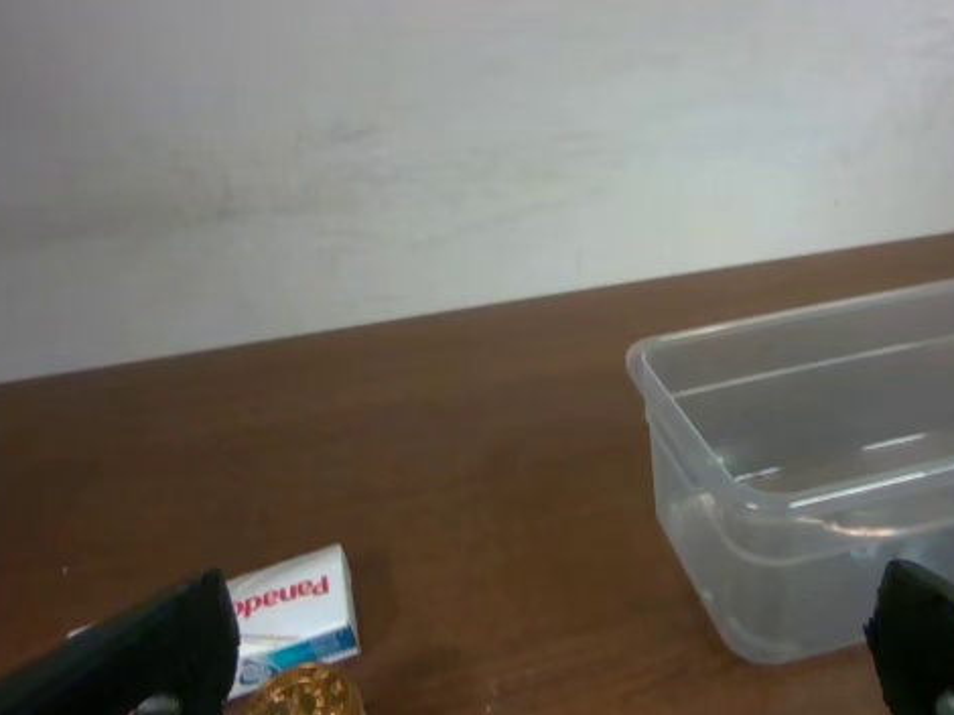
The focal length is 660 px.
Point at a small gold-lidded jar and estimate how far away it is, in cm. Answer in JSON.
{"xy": [305, 699], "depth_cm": 22.1}
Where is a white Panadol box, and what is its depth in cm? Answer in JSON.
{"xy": [285, 608], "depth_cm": 28.8}
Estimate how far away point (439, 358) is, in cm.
54.2
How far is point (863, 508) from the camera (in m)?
0.220
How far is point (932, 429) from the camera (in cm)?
38.9
